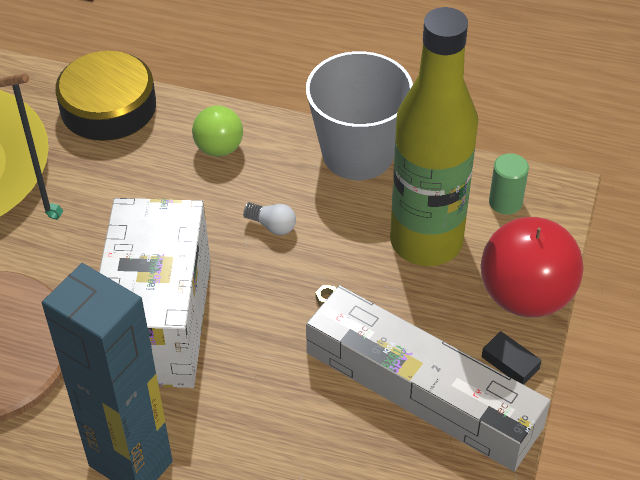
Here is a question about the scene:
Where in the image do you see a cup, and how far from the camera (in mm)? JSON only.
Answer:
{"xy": [357, 101], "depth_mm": 1118}

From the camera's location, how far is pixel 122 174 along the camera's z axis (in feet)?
3.637

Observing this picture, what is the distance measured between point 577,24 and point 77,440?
1.640m

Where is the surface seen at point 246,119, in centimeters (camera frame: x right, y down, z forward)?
(-6.5, -10.6, 114.9)

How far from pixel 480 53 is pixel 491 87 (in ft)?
0.286

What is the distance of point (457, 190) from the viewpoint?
98.0 centimetres

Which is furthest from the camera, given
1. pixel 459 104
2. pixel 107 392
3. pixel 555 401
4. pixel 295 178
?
pixel 555 401

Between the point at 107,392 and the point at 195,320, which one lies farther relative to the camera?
the point at 195,320

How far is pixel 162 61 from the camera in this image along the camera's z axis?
2300mm

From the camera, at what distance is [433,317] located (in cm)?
101.1

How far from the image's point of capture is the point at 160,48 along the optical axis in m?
2.322

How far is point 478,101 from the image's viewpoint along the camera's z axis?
7.321 feet

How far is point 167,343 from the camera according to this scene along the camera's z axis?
92.7 centimetres

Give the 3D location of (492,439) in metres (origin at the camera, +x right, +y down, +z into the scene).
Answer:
(0.121, 0.140, 0.912)

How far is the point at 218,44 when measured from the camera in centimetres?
232.7

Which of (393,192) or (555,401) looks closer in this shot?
(393,192)

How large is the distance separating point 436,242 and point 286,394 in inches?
6.72

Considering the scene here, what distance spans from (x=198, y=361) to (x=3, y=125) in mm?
303
